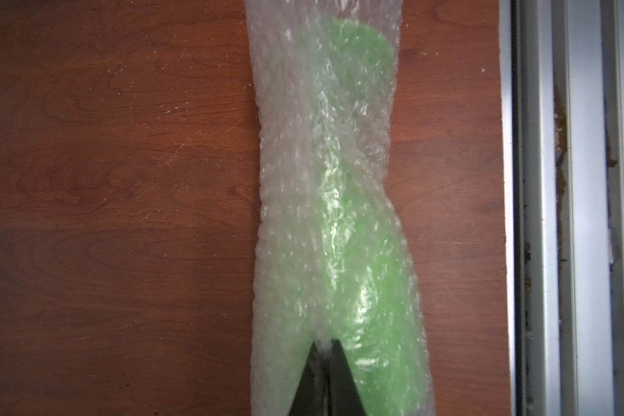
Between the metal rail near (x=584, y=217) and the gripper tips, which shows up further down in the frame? The gripper tips.
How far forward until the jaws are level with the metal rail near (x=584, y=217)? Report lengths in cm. Approximately 7.6 centimetres.
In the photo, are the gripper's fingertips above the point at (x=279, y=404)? Yep.
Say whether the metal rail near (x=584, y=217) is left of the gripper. nope
